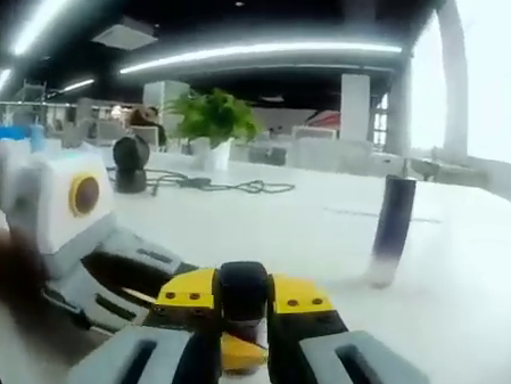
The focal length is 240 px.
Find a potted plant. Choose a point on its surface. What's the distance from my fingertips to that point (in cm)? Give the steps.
Where the fingertips would meet: at (274, 255), depth ≈ 12.8 cm
Potted plant: at (215, 120), depth ≈ 87.9 cm
Forward = object depth - fingertip depth = 87.9 - 12.8 = 75.1 cm
Right of the fingertips ≈ -15.3 cm
Down from the fingertips ≈ -19.1 cm
Total distance = sqrt(forward^2 + right^2 + down^2) = sqrt(75.1^2 + (-15.3)^2 + (-19.1)^2) = 79.0 cm
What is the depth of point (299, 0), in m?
2.59
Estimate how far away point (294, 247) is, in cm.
32.7
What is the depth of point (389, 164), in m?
2.56
